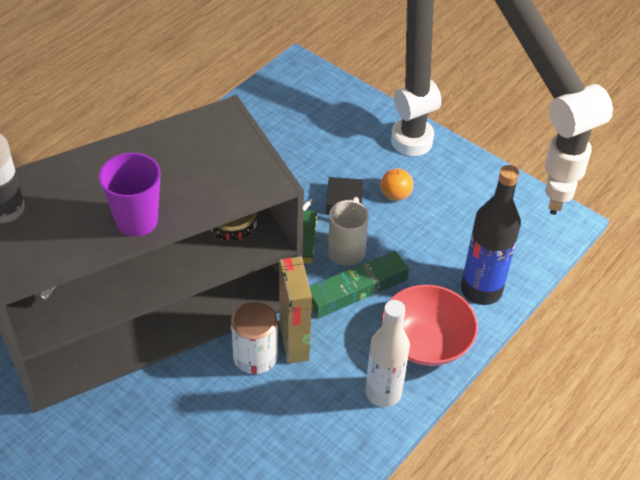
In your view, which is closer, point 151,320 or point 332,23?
point 151,320

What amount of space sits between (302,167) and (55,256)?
0.664 meters

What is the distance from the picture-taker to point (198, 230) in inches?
62.69

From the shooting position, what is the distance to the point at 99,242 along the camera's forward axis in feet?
5.143

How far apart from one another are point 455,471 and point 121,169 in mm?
1435

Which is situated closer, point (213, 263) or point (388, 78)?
point (213, 263)

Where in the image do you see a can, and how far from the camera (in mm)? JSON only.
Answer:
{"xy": [254, 337], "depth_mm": 1693}

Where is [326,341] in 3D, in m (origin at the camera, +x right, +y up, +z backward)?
(0.011, -0.174, -1.823)

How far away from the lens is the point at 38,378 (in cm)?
174.6

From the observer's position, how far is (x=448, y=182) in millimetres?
2072

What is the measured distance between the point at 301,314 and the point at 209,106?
0.379 m

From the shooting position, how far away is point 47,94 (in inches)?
137.63

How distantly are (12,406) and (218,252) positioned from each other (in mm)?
415

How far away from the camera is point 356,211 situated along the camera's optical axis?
191.2cm

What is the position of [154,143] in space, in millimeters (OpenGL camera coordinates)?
(-265, 154, -1703)

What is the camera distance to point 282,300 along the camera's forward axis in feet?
5.720

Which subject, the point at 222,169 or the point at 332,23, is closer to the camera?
the point at 222,169

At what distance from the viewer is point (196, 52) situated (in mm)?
3653

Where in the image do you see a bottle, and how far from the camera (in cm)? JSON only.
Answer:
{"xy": [388, 358], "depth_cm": 163.6}
